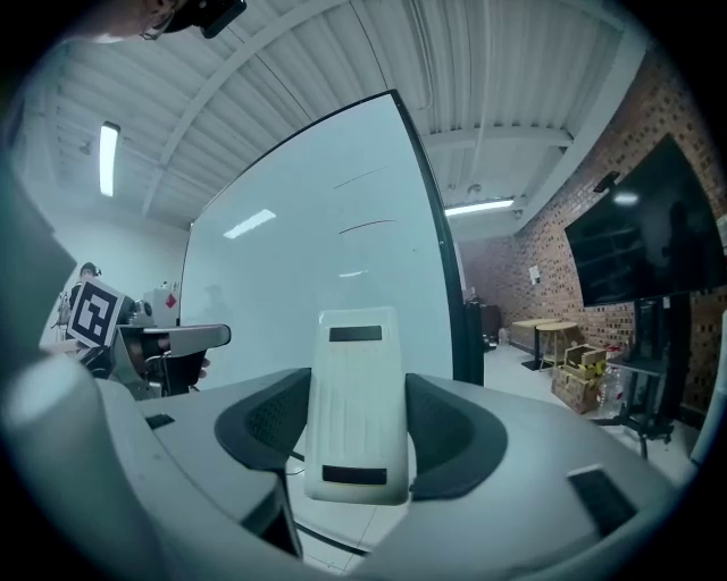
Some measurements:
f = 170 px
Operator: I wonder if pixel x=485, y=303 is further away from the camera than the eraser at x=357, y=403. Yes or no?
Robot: yes
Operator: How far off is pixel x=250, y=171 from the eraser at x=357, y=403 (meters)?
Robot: 0.710 m
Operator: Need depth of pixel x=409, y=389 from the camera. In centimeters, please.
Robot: 8.3 cm
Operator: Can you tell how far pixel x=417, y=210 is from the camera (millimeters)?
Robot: 241 mm
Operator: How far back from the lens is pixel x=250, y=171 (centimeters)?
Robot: 45.6 cm
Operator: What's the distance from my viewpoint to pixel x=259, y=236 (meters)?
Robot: 0.378 m
